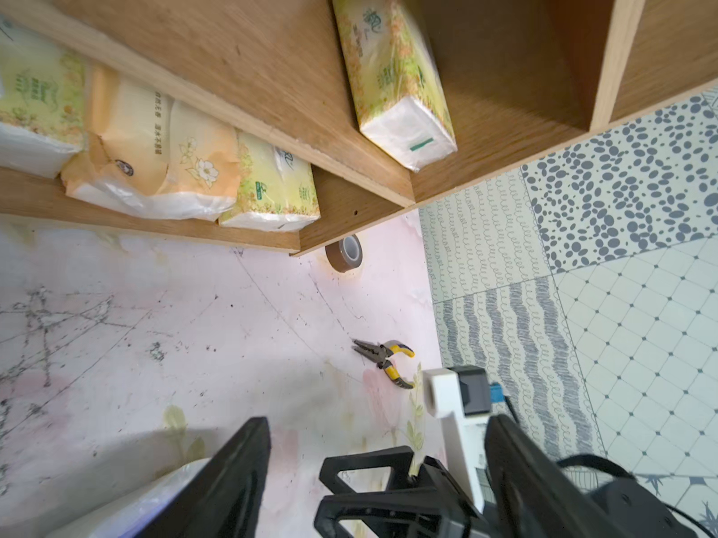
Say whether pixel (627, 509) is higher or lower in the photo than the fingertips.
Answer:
Pixel (627, 509) is lower in the photo.
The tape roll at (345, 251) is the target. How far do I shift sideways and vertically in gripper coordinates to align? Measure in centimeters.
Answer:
Shift 4.5 cm to the left and 9.4 cm down.
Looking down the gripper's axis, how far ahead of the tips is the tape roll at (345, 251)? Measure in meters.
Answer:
Something like 0.330 m.
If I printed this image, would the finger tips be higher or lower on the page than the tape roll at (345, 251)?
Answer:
The finger tips are lower in the image.
